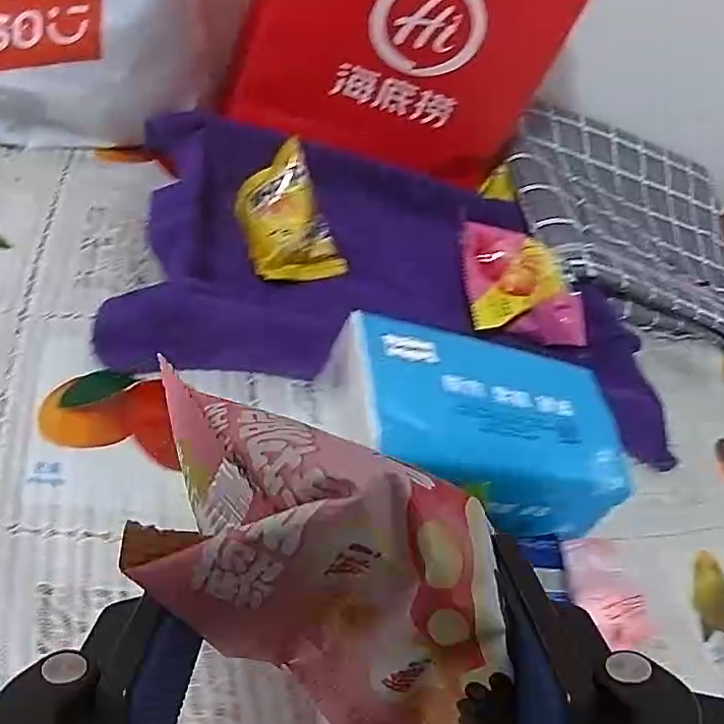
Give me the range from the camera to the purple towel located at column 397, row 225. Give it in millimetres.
About 473mm from the camera.
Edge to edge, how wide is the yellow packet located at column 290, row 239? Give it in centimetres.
Around 5cm across.
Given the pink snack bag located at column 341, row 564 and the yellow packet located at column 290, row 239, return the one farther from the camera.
The yellow packet is the farther one.
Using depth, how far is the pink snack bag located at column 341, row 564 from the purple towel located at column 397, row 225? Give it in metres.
Estimated: 0.42m.
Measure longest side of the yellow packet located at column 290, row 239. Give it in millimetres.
Maybe 77mm.
